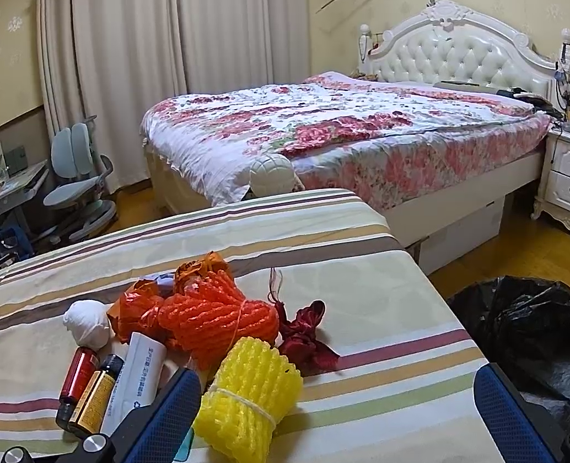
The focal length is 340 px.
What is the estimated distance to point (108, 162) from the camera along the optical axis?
219.2 cm

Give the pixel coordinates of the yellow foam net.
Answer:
(249,403)

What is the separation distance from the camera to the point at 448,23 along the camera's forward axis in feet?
6.330

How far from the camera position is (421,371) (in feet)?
0.660

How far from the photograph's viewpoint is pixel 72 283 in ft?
1.216

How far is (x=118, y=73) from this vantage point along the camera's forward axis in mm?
2308

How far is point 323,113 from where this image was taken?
107.4 cm

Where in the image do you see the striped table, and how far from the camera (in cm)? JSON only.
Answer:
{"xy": [387, 458], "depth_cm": 15.0}

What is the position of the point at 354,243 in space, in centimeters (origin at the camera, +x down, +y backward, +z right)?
(1.3, -35.7, 7.4)

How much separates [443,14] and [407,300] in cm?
257.7

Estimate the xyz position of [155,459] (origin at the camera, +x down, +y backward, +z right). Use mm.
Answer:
(58, -71, -37)

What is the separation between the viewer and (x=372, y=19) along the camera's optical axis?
259.8 centimetres

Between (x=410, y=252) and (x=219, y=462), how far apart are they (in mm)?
1095

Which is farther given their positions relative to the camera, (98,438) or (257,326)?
(257,326)

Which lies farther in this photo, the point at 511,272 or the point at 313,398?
the point at 511,272

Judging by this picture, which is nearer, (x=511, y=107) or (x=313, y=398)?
(x=313, y=398)

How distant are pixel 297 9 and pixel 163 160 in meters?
2.532

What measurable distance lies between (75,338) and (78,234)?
2.197m

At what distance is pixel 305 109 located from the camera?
4.088 feet
